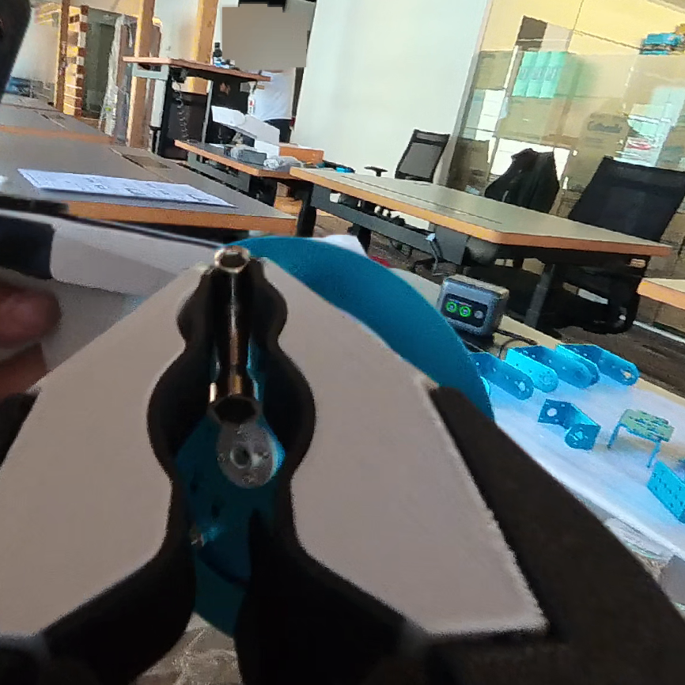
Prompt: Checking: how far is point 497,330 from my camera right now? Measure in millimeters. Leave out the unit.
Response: 843

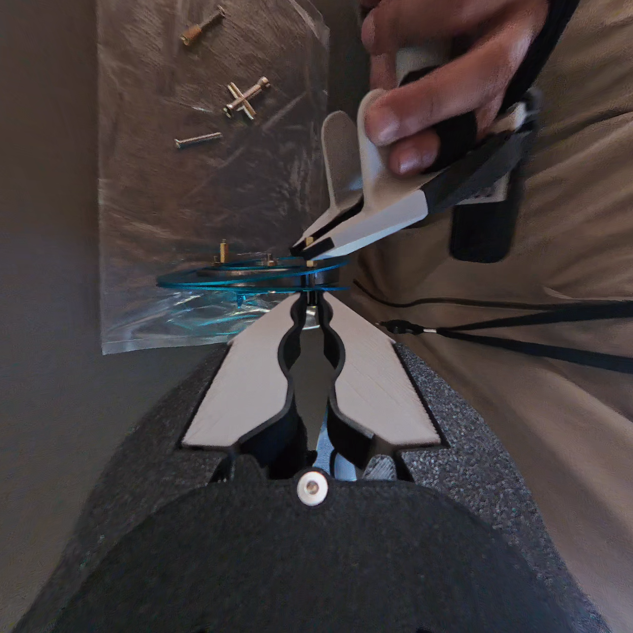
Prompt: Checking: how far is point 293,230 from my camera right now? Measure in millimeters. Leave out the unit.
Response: 256

